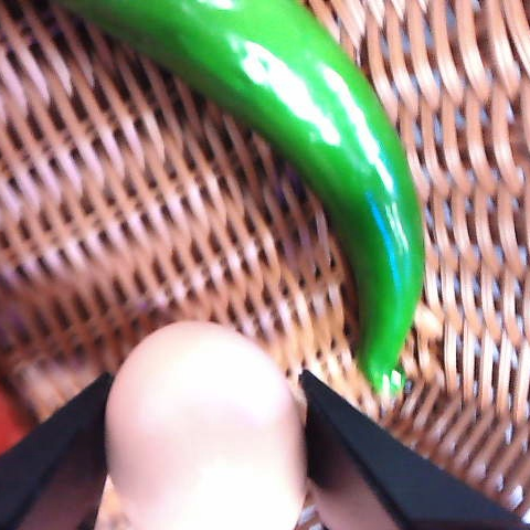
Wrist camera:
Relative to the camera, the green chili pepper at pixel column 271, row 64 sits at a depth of 0.092m.
